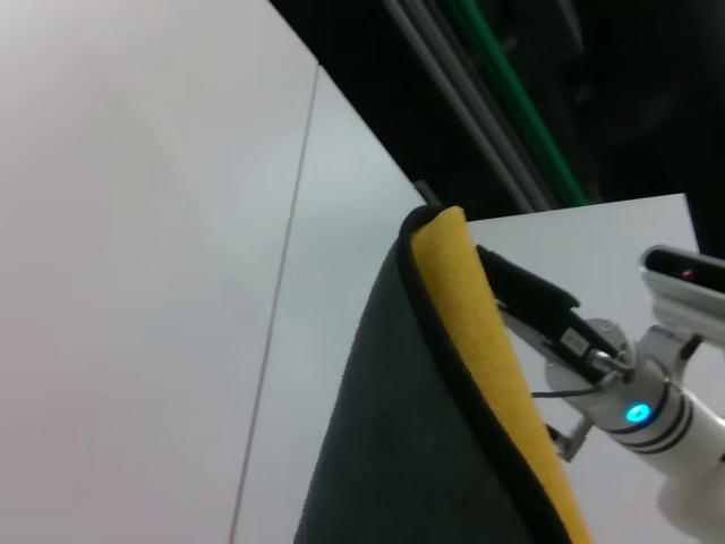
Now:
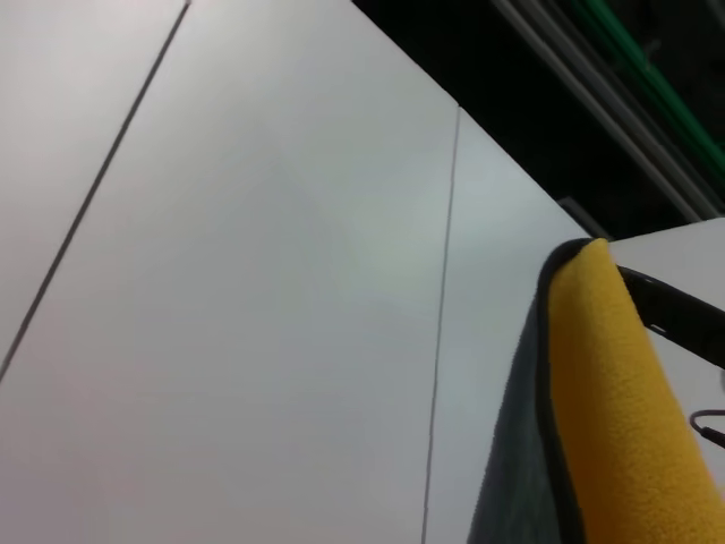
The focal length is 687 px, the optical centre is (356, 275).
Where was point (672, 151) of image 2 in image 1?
[517, 147]
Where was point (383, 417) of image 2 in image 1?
[207, 383]
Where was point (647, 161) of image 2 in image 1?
[494, 154]
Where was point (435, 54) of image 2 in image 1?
[303, 18]
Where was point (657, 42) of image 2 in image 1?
[514, 40]
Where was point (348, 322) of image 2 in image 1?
[177, 279]
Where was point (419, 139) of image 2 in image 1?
[274, 94]
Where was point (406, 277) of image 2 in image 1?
[246, 237]
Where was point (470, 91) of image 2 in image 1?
[336, 62]
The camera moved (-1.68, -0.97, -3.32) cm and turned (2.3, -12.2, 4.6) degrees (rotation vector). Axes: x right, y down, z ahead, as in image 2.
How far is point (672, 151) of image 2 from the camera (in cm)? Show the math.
Match in image 1: (517, 147)
Lens distortion: small
With the camera's turn undone = (517, 147) rotated by (-2.3, 12.2, -4.6) degrees = (669, 147)
Parallax in y = 147 - 151 = -4 px, too small to triangulate
Depth ≈ 227.8 cm
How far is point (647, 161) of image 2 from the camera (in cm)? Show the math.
Match in image 1: (494, 154)
Lens distortion: small
With the camera's turn undone = (494, 154) rotated by (-2.3, 12.2, -4.6) degrees = (644, 158)
Parallax in x = 644 - 647 = -3 px, too small to triangulate
Depth ≈ 227.3 cm
